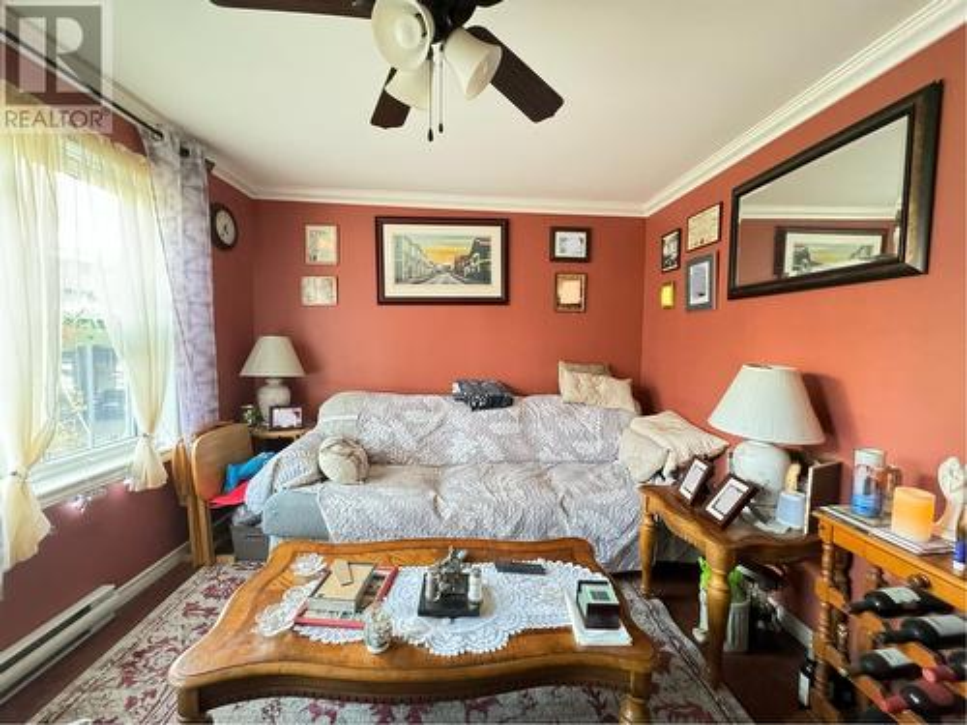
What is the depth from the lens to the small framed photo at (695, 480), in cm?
188.6
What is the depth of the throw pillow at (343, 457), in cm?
226.6
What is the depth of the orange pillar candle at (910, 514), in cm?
116.1
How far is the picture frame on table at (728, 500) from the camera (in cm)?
166.1
